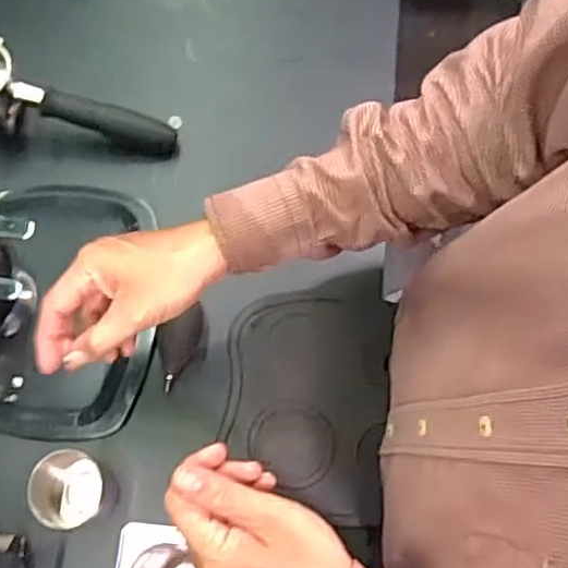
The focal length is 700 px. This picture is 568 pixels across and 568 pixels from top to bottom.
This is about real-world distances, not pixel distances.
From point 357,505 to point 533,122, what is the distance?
1.118 ft

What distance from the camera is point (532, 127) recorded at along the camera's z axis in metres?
0.435

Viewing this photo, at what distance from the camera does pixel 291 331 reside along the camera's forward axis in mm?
651

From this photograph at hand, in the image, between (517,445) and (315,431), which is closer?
(517,445)

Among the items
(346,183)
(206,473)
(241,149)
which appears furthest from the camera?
(241,149)

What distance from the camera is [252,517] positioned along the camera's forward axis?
1.349ft

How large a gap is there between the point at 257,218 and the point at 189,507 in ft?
0.616

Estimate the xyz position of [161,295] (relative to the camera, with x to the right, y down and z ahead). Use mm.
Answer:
(-83, 8, 464)

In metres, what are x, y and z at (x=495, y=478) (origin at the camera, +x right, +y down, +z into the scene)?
(0.107, 0.099, 0.363)

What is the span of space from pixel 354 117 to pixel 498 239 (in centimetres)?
14.9

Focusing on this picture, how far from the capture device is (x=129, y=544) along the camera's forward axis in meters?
0.587

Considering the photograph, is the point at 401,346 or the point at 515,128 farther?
the point at 401,346

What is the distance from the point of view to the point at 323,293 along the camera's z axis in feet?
2.169

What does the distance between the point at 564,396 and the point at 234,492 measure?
19.8 cm

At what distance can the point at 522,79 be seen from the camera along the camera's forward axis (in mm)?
414

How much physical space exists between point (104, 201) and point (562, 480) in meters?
0.506

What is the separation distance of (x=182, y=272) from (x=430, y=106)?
0.630 feet

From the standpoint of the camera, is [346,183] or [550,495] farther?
[346,183]

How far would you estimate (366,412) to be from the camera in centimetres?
63.4

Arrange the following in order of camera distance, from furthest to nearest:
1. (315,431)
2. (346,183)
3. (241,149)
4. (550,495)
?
(241,149) > (315,431) > (346,183) > (550,495)

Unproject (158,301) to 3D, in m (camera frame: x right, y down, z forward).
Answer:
(-0.085, 0.012, 0.465)

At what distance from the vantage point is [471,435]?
1.294ft

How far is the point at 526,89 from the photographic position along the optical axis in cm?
41.8
